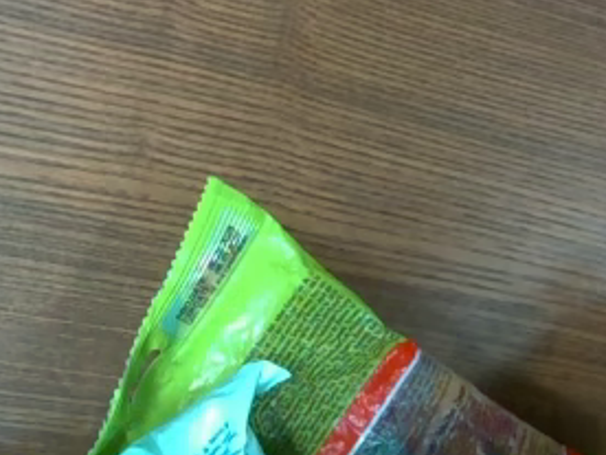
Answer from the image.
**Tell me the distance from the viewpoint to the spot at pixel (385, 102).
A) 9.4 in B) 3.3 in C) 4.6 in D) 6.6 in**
A

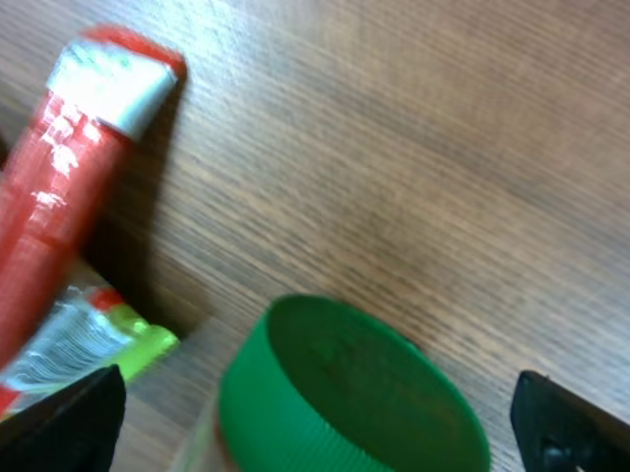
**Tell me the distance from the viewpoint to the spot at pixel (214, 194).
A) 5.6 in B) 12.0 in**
A

